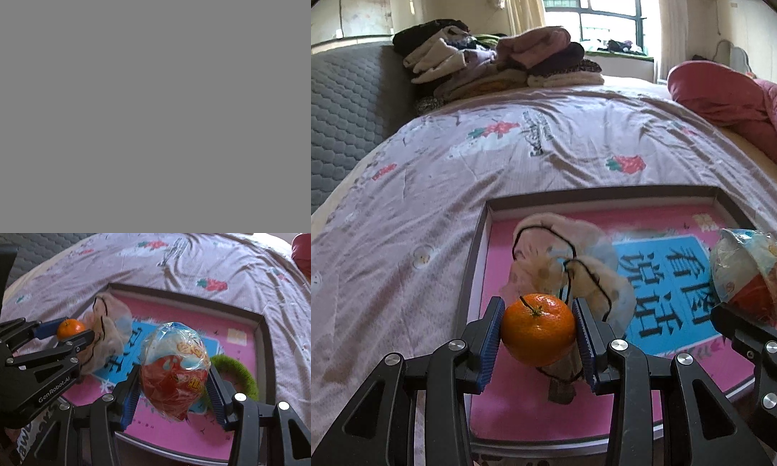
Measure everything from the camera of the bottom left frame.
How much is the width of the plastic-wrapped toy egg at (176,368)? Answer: Approximately 4.5 centimeters.
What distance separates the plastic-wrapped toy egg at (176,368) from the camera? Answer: About 8.8 centimeters.
